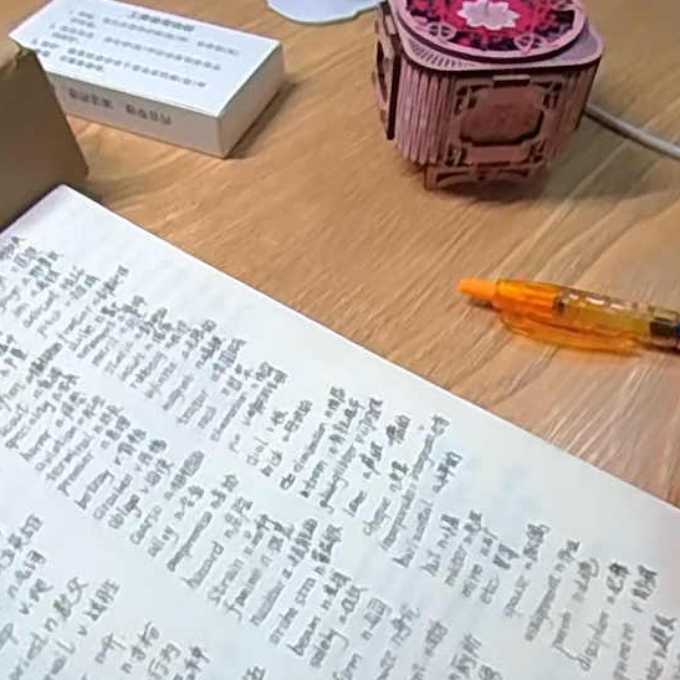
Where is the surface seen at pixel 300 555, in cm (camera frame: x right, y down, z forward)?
(-1.0, 5.3, 18.8)

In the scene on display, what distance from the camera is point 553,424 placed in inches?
8.78

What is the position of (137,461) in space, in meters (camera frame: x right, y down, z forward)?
(-0.054, 0.032, 0.202)

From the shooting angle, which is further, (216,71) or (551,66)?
(216,71)

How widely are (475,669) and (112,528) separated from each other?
0.09 metres

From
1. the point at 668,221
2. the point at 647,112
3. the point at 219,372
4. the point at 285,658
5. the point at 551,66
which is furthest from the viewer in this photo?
the point at 647,112

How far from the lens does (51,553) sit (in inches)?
7.27

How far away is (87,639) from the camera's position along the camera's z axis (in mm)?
173

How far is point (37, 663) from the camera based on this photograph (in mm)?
170

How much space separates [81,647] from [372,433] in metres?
0.09

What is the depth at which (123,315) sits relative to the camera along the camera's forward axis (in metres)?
0.23

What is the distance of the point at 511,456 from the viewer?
0.20 metres

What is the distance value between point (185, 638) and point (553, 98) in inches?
7.71

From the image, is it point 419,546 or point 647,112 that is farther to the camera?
point 647,112

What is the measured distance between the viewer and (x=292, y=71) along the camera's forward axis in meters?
0.33

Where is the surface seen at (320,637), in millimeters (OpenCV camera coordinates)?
(-5, 68, 175)

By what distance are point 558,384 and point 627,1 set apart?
243 mm

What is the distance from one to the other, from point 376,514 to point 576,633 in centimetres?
5.4

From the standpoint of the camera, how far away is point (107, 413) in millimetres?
210

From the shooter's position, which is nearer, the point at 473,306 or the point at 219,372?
the point at 219,372

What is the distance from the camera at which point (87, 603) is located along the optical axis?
0.582 ft

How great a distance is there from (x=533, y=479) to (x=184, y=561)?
91 millimetres

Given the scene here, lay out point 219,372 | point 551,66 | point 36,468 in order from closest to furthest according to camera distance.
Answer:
point 36,468
point 219,372
point 551,66
